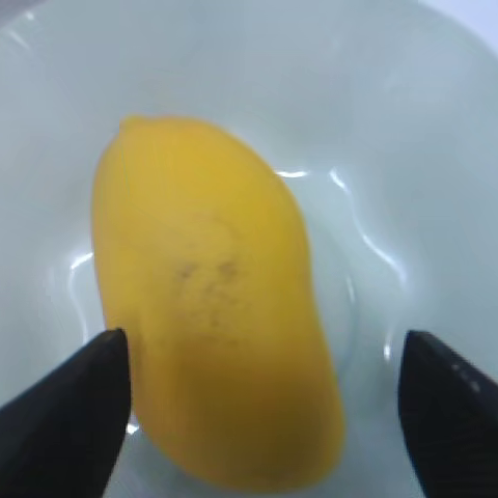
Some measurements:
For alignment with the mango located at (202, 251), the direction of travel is left.
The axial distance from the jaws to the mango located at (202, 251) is 3 cm.
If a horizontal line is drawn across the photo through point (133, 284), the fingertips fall below it.
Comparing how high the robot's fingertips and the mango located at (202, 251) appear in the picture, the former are lower.
